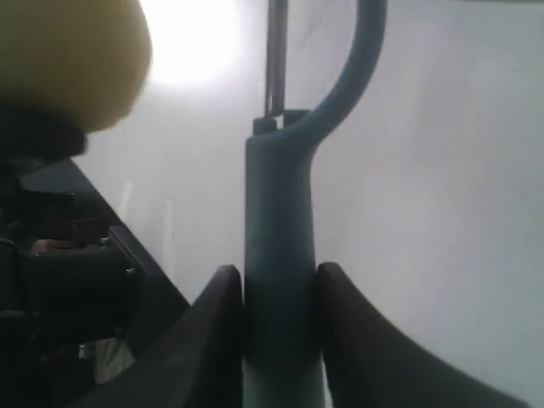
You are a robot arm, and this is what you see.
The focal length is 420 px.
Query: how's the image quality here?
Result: it's a bit blurry and dim, with a bright glare spot near the top.
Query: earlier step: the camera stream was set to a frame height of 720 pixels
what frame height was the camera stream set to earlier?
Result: 720 pixels
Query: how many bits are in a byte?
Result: eight bits
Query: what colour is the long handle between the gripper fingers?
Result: it's a dark grey-green or teal colour.
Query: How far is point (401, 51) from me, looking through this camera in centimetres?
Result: 22.9
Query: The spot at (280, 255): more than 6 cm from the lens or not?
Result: yes
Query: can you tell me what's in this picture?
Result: dark gripper fingers are around a teal-grey handle with a curved arm and a metal rod at its top, over a pale surface, with a rounded yellowish thing and some dark clutter on the left.
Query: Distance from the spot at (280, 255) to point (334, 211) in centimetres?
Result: 15.7
